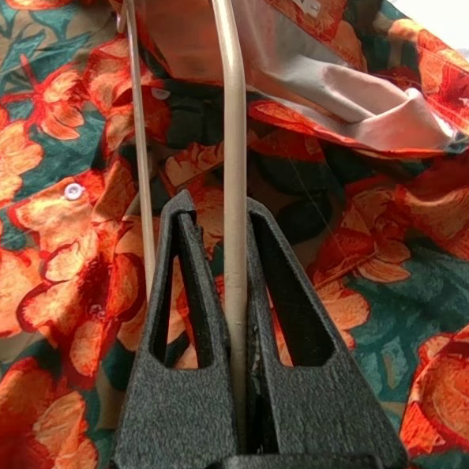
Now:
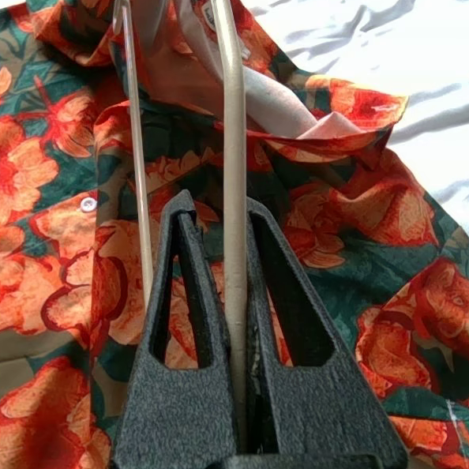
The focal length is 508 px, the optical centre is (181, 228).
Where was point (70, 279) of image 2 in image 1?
[50, 274]
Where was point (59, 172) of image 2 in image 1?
[43, 157]
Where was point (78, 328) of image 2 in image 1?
[48, 325]
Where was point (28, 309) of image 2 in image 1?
[2, 308]
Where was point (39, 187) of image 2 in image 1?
[21, 174]
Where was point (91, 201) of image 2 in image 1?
[76, 188]
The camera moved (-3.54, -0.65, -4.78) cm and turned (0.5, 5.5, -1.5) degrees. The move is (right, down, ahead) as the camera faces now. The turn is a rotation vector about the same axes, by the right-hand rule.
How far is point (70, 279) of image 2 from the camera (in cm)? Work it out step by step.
Match in image 1: (50, 274)
Lens distortion: small
Corrected for the turn = (50, 274) rotated by (-0.5, -5.5, 1.5) degrees = (-5, 276)
Shift in x = -5 - 70 = -75 px
Pixels from centre = -5 - 181 = -186 px
Depth = (focal length * move right - pixels from centre * move ahead) / shift = (508 * (-3.54) - (-186) * (-4.78)) / (-75) = (-1798.32 - 889.08) / (-75) = -2687.4 / (-75) = 35.8 cm
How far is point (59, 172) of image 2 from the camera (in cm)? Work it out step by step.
Match in image 1: (43, 157)
Lens distortion: small
Corrected for the turn = (43, 157) rotated by (-0.5, -5.5, 1.5) degrees = (-9, 155)
Shift in x = -9 - 59 = -68 px
Pixels from centre = -9 - 181 = -190 px
Depth = (focal length * move right - pixels from centre * move ahead) / shift = (508 * (-3.54) - (-190) * (-4.78)) / (-68) = (-1798.32 - 908.2) / (-68) = -2706.52 / (-68) = 39.8 cm
